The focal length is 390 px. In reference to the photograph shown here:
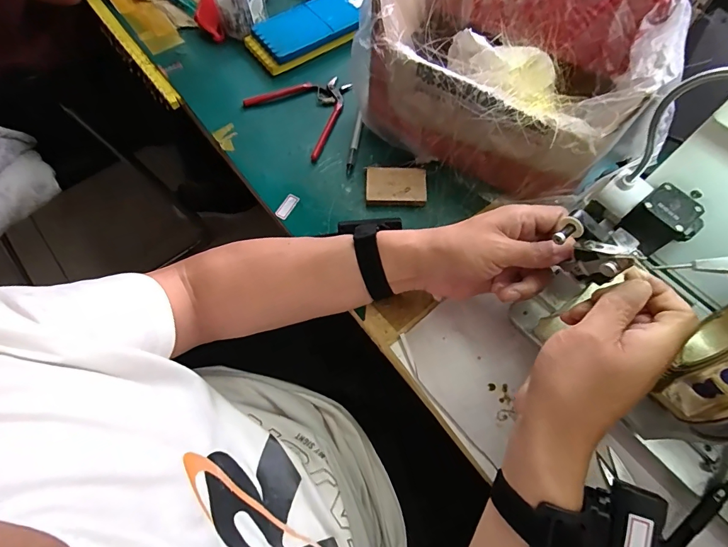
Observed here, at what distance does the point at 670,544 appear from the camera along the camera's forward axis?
32.6 centimetres

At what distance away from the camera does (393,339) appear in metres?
0.412

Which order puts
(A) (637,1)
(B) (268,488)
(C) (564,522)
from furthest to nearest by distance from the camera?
1. (A) (637,1)
2. (B) (268,488)
3. (C) (564,522)

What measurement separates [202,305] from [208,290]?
0.75 inches

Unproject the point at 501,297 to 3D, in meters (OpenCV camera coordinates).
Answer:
(0.124, 0.021, 0.356)

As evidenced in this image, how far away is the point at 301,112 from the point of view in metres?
0.535

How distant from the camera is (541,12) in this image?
1.403ft

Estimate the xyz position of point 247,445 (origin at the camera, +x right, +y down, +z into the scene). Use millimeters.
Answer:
(-109, 160, 368)

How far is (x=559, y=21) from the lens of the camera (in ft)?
1.400

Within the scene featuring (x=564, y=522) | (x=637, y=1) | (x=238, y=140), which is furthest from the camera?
(x=238, y=140)

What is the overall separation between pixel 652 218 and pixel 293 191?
1.229 feet

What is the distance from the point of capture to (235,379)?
45.5 cm

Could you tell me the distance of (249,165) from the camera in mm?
500

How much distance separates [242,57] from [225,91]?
0.080 m

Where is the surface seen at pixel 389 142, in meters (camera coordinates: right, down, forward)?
(0.031, -0.162, 0.487)

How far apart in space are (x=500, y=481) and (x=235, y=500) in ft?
0.670

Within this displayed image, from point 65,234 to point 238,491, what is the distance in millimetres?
1061

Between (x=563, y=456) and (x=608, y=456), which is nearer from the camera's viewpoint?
(x=563, y=456)

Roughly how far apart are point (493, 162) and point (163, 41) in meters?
0.497

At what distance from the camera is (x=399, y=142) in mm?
479

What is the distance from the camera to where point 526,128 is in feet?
1.264

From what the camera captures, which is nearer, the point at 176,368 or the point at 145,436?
the point at 145,436

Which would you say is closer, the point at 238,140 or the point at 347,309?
the point at 347,309
